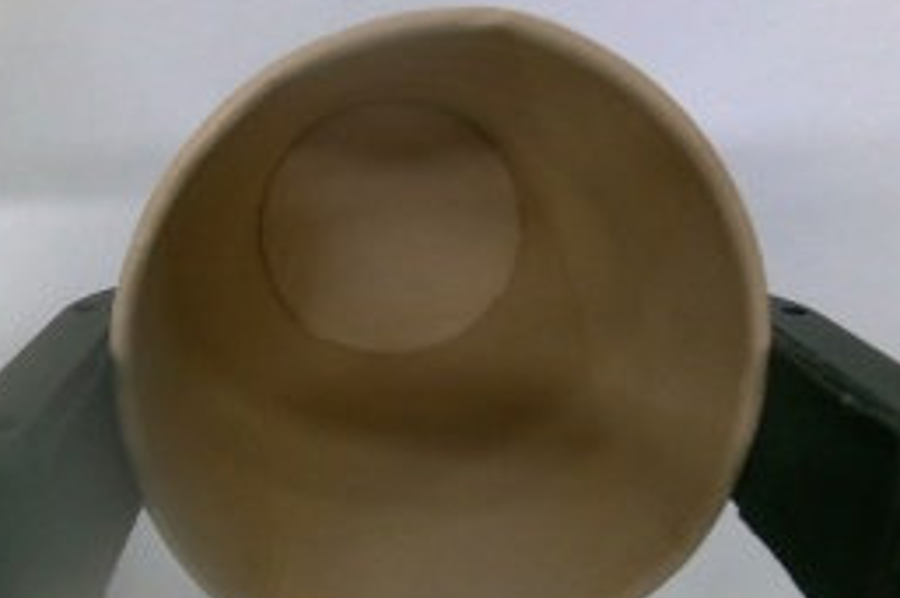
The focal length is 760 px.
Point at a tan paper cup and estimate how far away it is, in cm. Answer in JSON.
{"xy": [435, 337], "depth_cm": 15.9}
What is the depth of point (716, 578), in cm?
23.6
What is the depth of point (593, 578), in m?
0.081
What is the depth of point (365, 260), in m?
0.153
